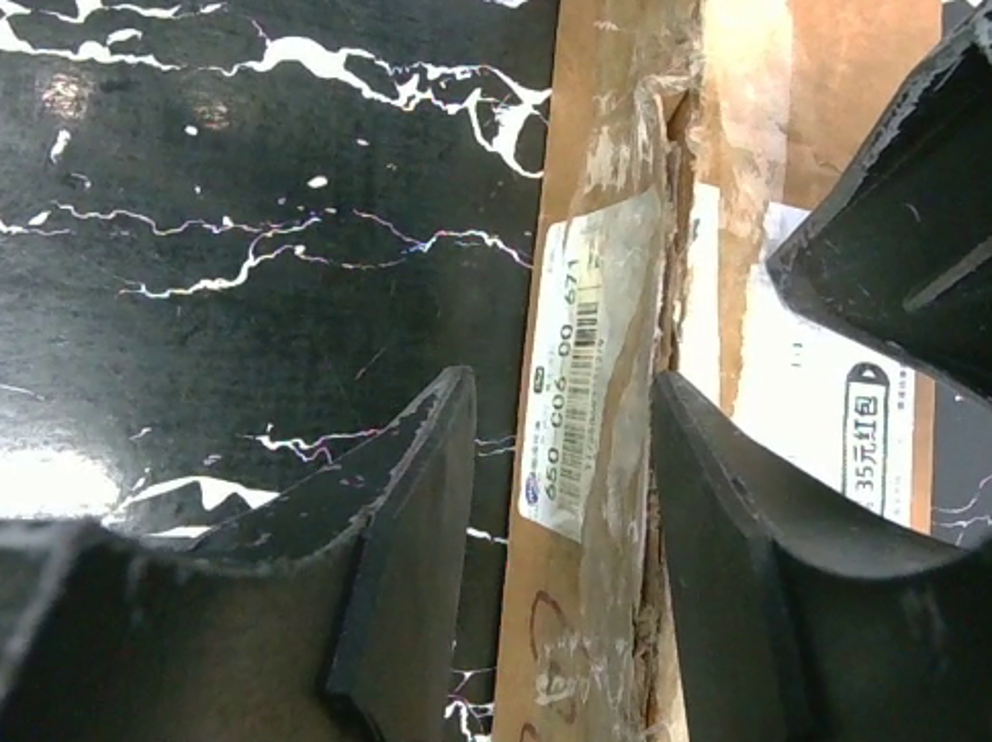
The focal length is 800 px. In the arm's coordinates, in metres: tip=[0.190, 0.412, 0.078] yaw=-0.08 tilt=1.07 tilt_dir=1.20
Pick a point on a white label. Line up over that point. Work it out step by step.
White label: at (592, 268)
Spot straight below the gripper: (447, 387)
Offset right in the picture: about 0.021 m
Offset up in the picture: about 0.028 m
Picture right, in the arm's axes = (cos(yaw), sin(yaw)) = (cos(-0.08), sin(-0.08)) = (0.997, -0.080)
Picture up, in the arm's axes = (-sin(yaw), cos(yaw)) = (0.080, 0.997)
Move = offset right * picture right + offset up * picture up = 0.021 * (0.997, -0.080) + 0.028 * (0.080, 0.997) = (0.023, 0.026) m
Goal = tip + move = (0.190, 0.412) + (0.023, 0.026) = (0.213, 0.438) m
Distance to move = sqrt(0.023^2 + 0.026^2) = 0.035 m
Lined up already (within 0.02 m)? 0.035 >= 0.02, so no
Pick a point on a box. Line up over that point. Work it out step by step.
Box: at (751, 3)
Spot straight below the gripper: (447, 387)
Offset right in the picture: about 0.039 m
Offset up in the picture: about 0.079 m
Picture right, in the arm's axes = (cos(yaw), sin(yaw)) = (cos(-0.08), sin(-0.08)) = (0.997, -0.080)
Picture up, in the arm's axes = (-sin(yaw), cos(yaw)) = (0.080, 0.997)
Move = offset right * picture right + offset up * picture up = 0.039 * (0.997, -0.080) + 0.079 * (0.080, 0.997) = (0.045, 0.076) m
Goal = tip + move = (0.190, 0.412) + (0.045, 0.076) = (0.235, 0.488) m
Distance to move = sqrt(0.045^2 + 0.076^2) = 0.088 m
Lined up already (within 0.02 m)? 0.088 >= 0.02, so no
